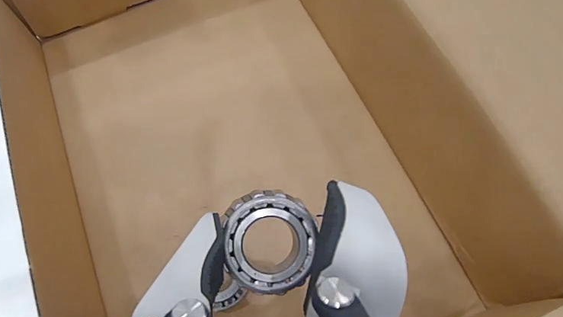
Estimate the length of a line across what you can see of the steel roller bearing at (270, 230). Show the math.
Actual span ≈ 3.6 cm
Edges: (270, 190), (270, 294)
Span in pixels = 294 - 190 = 104 px
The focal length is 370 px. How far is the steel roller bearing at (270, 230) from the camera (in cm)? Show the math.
Distance from the camera = focal length · actual span / span in pixels = 370 · 3.6 / 104 = 12.8 cm
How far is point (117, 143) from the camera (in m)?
0.242
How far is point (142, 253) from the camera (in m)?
0.216
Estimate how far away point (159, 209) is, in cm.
22.5
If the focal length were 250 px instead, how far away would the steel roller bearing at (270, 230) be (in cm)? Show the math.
Distance from the camera = focal length · actual span / span in pixels = 250 · 3.6 / 104 = 8.7 cm
